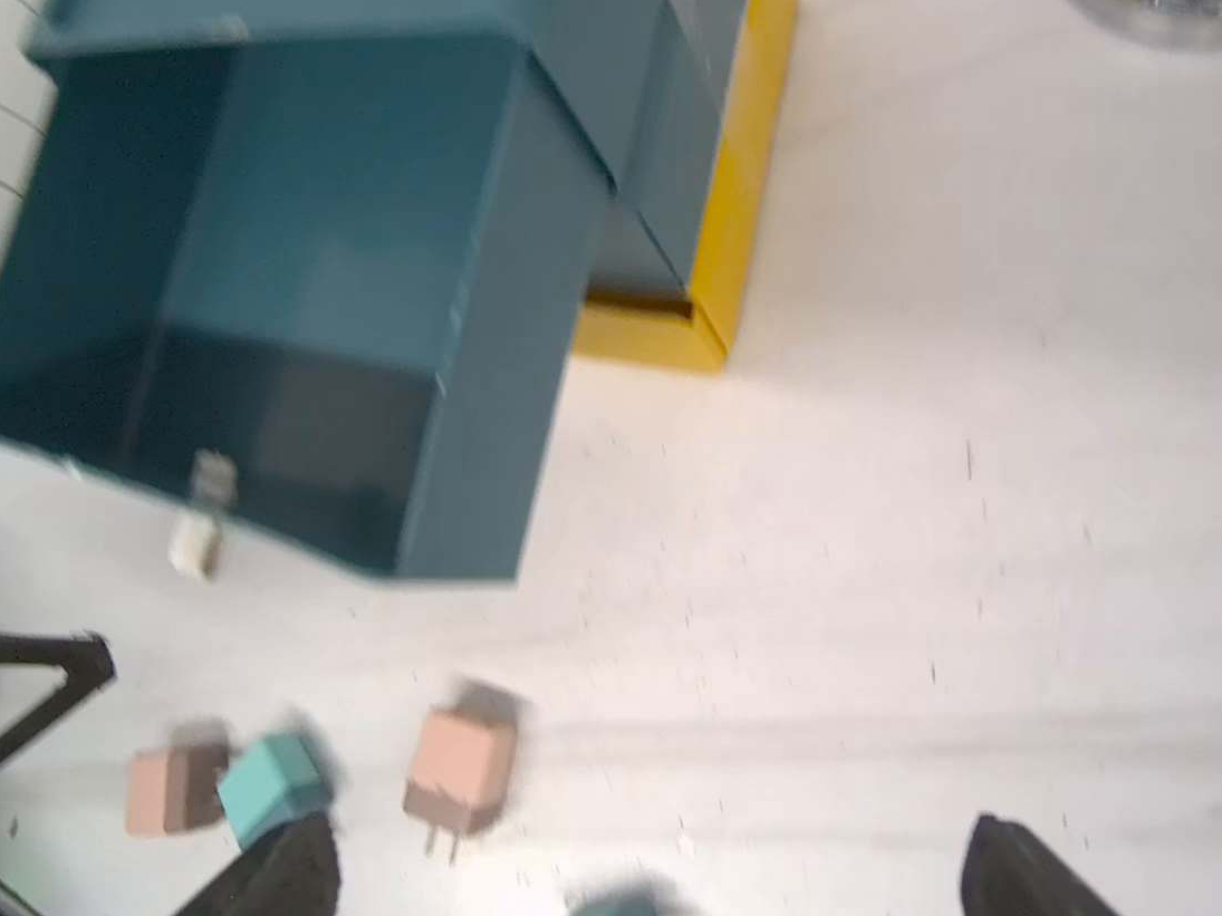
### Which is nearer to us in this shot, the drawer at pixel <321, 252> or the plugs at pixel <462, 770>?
The drawer.

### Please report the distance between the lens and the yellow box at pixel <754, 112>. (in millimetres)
354 millimetres.

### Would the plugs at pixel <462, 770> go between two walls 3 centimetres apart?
No.

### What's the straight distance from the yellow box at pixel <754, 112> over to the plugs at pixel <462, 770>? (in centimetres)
31.8 centimetres.

